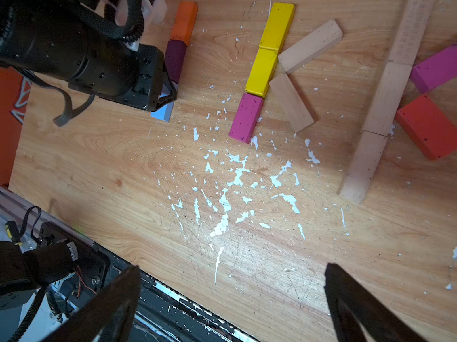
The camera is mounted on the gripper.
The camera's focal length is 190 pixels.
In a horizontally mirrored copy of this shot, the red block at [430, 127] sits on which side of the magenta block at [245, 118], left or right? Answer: left
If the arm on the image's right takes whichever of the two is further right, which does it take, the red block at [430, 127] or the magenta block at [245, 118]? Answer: the red block
